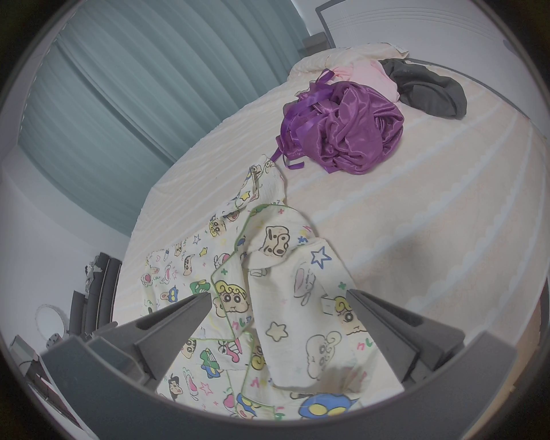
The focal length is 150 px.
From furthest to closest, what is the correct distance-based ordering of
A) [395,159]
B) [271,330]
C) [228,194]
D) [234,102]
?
[234,102] > [228,194] > [395,159] > [271,330]

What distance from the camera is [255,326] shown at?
6.45 inches

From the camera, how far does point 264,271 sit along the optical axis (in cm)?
19.1

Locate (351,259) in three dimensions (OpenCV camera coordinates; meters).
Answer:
(0.090, 0.046, 0.157)

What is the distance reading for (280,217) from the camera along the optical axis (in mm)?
205

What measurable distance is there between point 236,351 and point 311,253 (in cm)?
16.8

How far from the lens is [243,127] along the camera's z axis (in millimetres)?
578

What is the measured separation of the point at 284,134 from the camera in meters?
0.29

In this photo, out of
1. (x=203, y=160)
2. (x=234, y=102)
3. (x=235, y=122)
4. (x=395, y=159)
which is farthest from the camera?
(x=234, y=102)

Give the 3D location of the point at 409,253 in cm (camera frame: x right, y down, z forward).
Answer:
(14.9, 3.6, 12.6)

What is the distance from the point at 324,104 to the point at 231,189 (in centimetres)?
27.4

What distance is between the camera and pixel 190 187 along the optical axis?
1.688 ft

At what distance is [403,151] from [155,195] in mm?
1224

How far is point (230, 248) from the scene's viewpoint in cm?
25.4

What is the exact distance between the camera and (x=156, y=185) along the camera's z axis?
1.02 meters

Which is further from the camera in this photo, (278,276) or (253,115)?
(253,115)

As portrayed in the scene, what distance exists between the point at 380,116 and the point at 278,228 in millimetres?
244

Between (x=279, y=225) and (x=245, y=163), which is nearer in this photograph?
(x=279, y=225)

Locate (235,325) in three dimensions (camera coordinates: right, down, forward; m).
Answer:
(-0.049, 0.133, 0.161)

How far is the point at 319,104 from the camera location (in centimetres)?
22.6

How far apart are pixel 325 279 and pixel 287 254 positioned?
0.06 meters

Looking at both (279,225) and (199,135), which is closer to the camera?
(279,225)

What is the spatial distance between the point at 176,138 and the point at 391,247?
5.352ft
